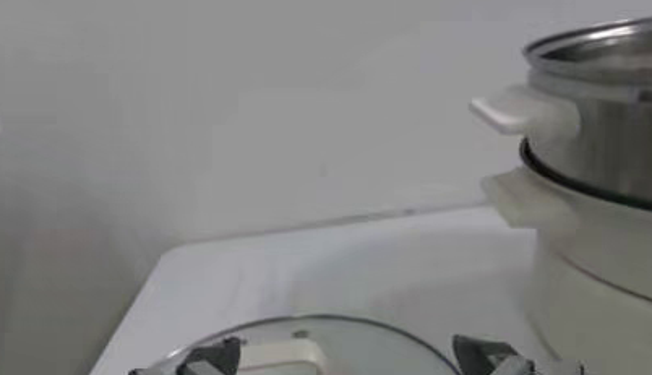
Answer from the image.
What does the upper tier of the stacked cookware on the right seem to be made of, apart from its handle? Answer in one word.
Metal

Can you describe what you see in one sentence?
A round glass lid with a pale handle lies on a white surface in front of my gripper, with a stacked pot and metal steamer with white handles to the right against a plain wall.

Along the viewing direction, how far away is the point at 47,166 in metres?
0.691 m

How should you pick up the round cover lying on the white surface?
Grip it by its handle.

